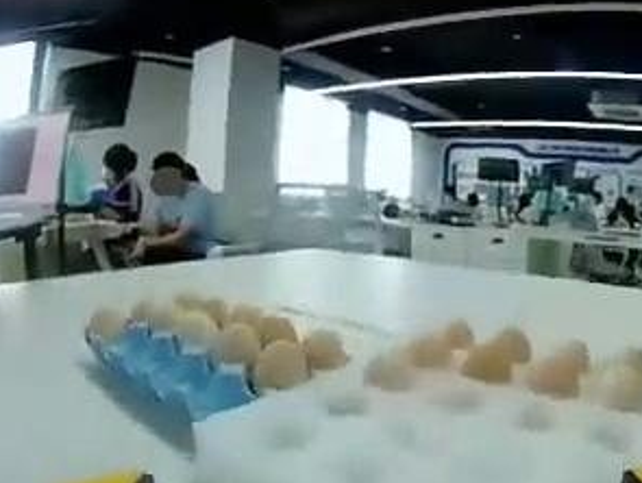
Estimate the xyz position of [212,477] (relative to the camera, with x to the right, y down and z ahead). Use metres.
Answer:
(-0.064, 0.128, 0.224)

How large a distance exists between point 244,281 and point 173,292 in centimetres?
15.9

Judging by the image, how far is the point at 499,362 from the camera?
309 millimetres

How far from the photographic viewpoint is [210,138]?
15.272ft

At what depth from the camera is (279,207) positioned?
2362 mm

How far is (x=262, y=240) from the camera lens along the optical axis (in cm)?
238.6

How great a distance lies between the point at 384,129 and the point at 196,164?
2.585 meters

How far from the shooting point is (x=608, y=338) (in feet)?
1.648

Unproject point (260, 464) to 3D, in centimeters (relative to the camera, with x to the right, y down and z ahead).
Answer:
(-3.3, 10.8, 20.4)

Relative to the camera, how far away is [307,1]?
372.8 centimetres

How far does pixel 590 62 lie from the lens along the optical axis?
4.128m

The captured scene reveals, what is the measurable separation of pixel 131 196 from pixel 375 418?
2.822 meters

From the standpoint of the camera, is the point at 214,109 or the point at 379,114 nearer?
the point at 214,109

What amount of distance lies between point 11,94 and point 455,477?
5.087m

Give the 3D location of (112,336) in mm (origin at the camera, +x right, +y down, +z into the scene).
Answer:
(-191, 82, 379)

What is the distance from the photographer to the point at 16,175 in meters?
0.889

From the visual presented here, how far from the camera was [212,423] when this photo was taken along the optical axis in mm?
239

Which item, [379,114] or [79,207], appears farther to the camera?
[379,114]

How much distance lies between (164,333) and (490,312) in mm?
482

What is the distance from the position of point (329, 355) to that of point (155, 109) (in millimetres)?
5438

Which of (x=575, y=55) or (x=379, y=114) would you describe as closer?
(x=575, y=55)

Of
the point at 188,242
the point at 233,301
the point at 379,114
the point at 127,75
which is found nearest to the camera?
the point at 233,301

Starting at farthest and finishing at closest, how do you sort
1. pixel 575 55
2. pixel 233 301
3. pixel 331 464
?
1. pixel 575 55
2. pixel 233 301
3. pixel 331 464
